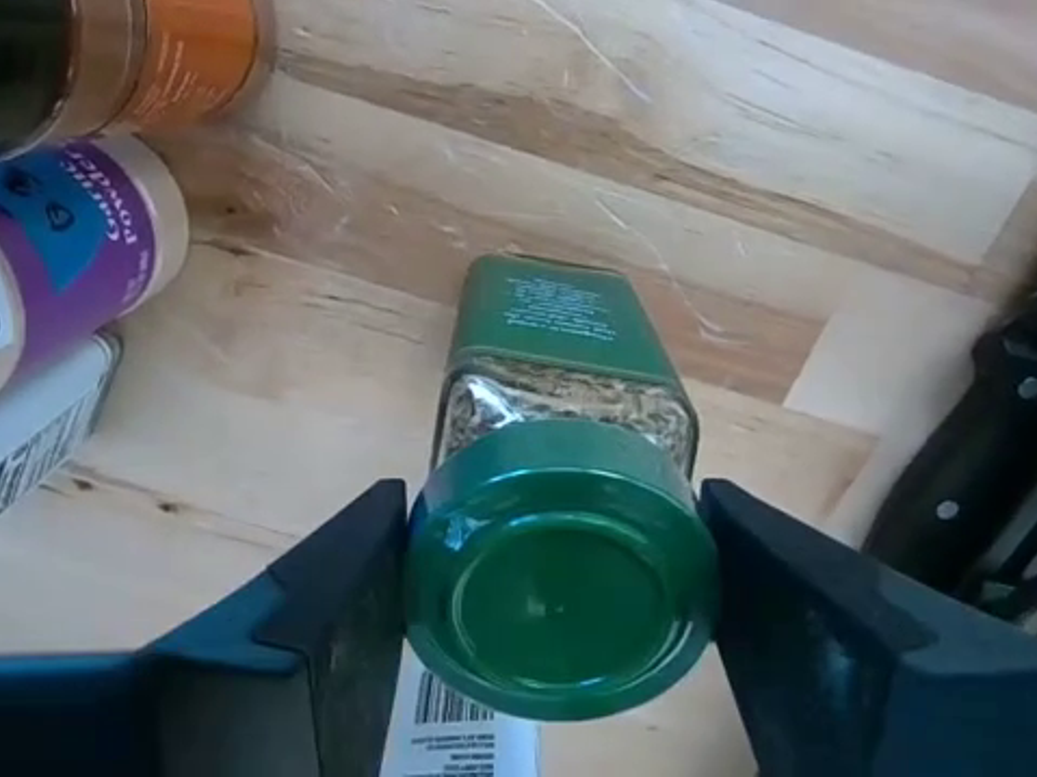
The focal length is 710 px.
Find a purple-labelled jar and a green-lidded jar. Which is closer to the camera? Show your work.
Purple-labelled jar: at (22, 271), depth ≈ 12.0 cm
Green-lidded jar: at (557, 431), depth ≈ 9.8 cm
Comparison: 9.8 < 12.0
Answer: green-lidded jar
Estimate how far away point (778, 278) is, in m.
0.186
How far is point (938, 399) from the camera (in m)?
0.199
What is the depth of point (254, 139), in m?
0.174
